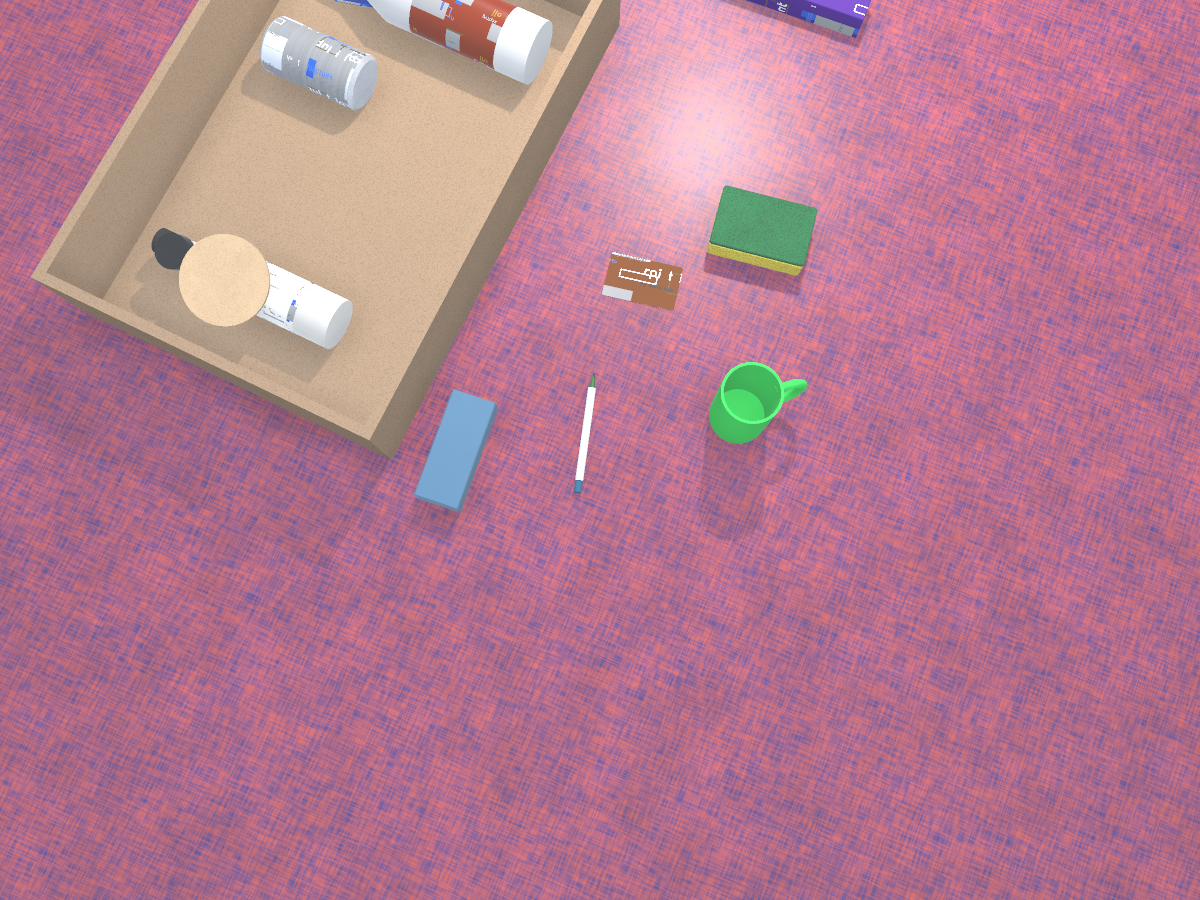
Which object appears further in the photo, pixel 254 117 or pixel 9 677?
pixel 254 117

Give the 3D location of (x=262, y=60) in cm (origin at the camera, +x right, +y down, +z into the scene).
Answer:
(-39.3, -45.3, 121.5)

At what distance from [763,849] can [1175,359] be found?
2.395 ft

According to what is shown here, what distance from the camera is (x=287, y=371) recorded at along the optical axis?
47.07 inches

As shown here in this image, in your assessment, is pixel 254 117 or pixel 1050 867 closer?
pixel 1050 867

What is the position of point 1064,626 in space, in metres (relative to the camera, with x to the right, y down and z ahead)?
(0.513, 0.195, 1.153)

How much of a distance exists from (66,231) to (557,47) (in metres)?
0.598

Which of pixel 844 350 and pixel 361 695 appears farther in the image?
pixel 844 350

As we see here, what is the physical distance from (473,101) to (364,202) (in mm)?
181

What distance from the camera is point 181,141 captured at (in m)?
1.217

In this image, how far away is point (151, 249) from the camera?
1.220m

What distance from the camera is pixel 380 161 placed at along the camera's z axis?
1.242 metres

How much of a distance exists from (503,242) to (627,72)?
0.266m

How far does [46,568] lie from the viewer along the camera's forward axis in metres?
1.157

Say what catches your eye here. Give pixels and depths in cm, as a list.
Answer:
- mug (749, 401): 119.2 cm
- coaster (224, 280): 114.7 cm

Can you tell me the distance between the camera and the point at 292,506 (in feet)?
3.842

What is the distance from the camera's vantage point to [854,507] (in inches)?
46.27

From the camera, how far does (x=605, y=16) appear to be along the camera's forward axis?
47.11 inches
